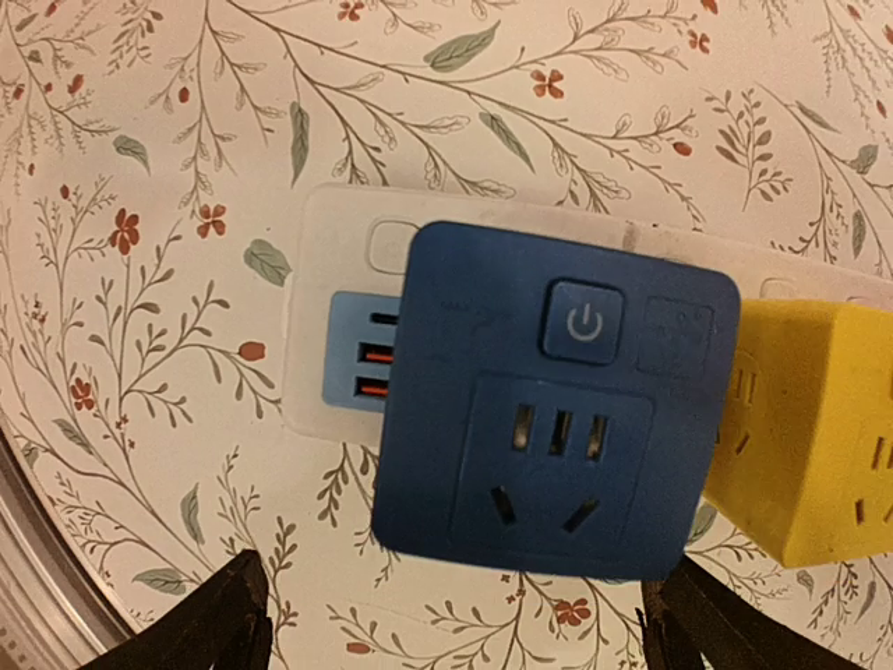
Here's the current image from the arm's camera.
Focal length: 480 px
Would a person carrying the long white plastic power strip @ (357, 231) over to the flower-pattern table cloth @ (172, 129) have to move it toward the right or the left side of the photo?
left
With the flower-pattern table cloth @ (172, 129) as the fixed target, is the long white plastic power strip @ (357, 231) moved down or up in the image?
up
Does a forward move of 100 millimetres take the gripper's fingertips past the flower-pattern table cloth @ (172, 129)?
no
